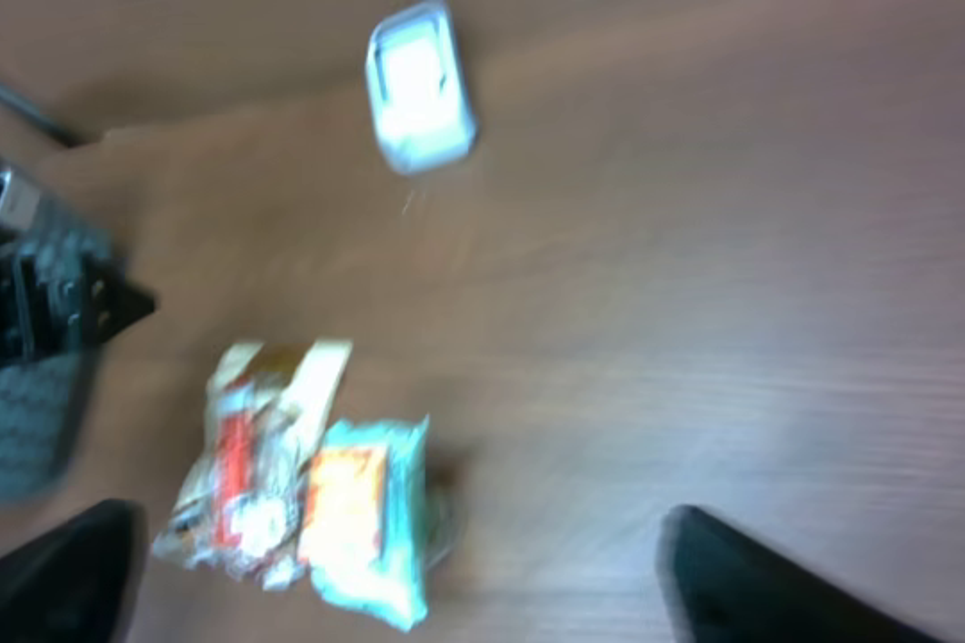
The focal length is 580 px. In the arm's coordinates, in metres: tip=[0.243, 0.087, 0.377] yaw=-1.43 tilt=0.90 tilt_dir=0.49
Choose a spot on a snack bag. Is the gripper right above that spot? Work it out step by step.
Snack bag: at (365, 526)
Where the gripper would land: (618, 556)
Gap right in the image ≈ -0.142 m
Gap up in the image ≈ 0.018 m
Image right, in the arm's axes = (cos(yaw), sin(yaw)) = (cos(-1.43), sin(-1.43)) = (0.140, -0.990)
Image up, in the arm's axes = (-sin(yaw), cos(yaw)) = (0.990, 0.140)
Move = gap right · image right + gap up · image up = -0.142 · (0.140, -0.990) + 0.018 · (0.990, 0.140) = (-0.002, 0.143) m
New position = tip + move = (0.243, 0.087) + (-0.002, 0.143) = (0.241, 0.230) m
Distance to move = √((-0.002)² + 0.143²) = 0.143 m
Lined up (within 0.02 m)? 0.143 ≥ 0.02, so no
